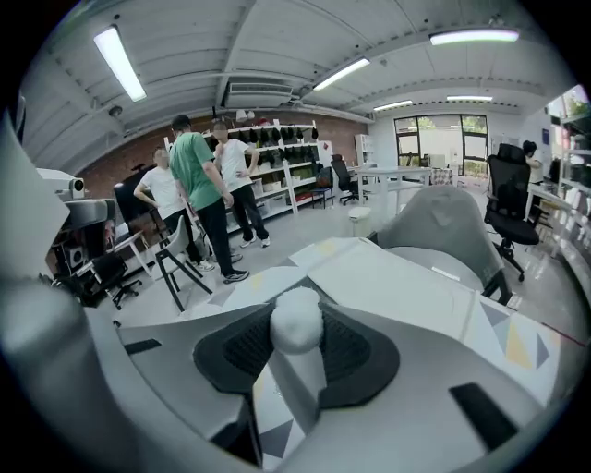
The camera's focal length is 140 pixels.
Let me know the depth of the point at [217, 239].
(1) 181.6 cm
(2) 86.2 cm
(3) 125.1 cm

3

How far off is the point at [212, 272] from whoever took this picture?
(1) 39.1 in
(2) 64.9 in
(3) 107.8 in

2

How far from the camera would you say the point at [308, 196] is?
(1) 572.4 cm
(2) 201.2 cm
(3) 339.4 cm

3

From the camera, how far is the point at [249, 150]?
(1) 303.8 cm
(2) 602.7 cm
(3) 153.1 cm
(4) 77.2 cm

3

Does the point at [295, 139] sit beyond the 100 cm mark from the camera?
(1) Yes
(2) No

1

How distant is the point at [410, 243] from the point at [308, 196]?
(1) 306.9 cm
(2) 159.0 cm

1

